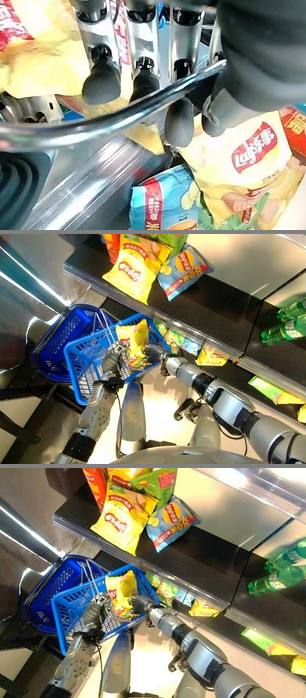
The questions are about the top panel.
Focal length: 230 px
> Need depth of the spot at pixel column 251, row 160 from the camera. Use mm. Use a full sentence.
Seen from the camera, the spot at pixel column 251, row 160 lies at a depth of 354 mm.
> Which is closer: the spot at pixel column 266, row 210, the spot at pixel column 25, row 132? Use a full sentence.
Of the spot at pixel column 266, row 210 and the spot at pixel column 25, row 132, the one in front from the camera's view is the spot at pixel column 25, row 132.
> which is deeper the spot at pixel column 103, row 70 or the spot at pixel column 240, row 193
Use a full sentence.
Of the spot at pixel column 103, row 70 and the spot at pixel column 240, row 193, the one with the larger depth is the spot at pixel column 240, row 193.
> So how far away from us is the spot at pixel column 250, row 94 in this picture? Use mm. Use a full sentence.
The distance from the camera to the spot at pixel column 250, row 94 is 78 mm.
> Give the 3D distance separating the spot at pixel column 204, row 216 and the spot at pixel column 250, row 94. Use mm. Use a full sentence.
The spot at pixel column 204, row 216 and the spot at pixel column 250, row 94 are 383 mm apart.
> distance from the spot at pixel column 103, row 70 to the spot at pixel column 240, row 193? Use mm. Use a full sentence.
Going straight from the spot at pixel column 103, row 70 to the spot at pixel column 240, row 193 covers 334 mm.
